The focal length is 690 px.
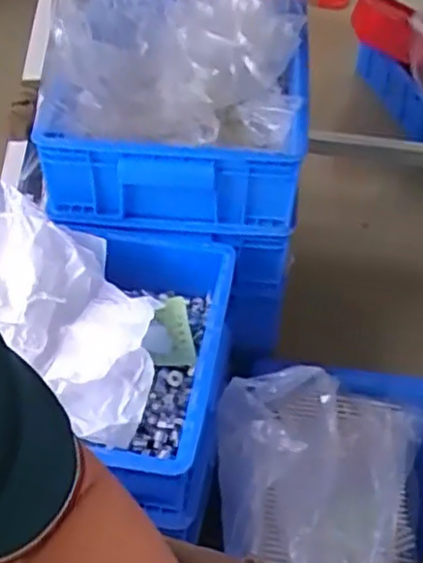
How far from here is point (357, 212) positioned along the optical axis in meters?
1.29

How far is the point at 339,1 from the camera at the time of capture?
1727 millimetres

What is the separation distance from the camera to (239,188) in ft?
2.50

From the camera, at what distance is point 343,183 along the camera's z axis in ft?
4.15

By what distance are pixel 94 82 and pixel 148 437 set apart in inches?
15.84

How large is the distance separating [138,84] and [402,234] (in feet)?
2.10

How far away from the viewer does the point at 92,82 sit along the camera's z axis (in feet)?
2.59

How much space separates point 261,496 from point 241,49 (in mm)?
521

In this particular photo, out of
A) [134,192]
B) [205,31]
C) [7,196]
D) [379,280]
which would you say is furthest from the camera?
[379,280]

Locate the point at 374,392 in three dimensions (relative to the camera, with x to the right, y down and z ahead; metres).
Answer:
(0.214, 0.146, 0.903)

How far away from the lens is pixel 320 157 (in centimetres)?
124.1

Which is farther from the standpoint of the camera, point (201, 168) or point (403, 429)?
point (403, 429)

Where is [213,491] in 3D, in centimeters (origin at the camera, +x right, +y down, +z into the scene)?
(0.2, 23.3, 74.8)

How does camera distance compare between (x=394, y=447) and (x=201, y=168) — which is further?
(x=394, y=447)

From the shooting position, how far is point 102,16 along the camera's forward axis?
0.90m

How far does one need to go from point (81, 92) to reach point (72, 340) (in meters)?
0.29

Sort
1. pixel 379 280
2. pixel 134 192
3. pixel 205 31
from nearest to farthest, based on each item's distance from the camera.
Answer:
pixel 134 192 → pixel 205 31 → pixel 379 280

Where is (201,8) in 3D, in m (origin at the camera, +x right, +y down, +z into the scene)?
(-0.013, -0.349, 0.908)

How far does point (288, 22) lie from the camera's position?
870 mm

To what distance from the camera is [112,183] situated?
76.6 centimetres

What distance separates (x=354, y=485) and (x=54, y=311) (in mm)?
391

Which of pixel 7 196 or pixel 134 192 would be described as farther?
pixel 134 192

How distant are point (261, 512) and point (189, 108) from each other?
0.46 meters
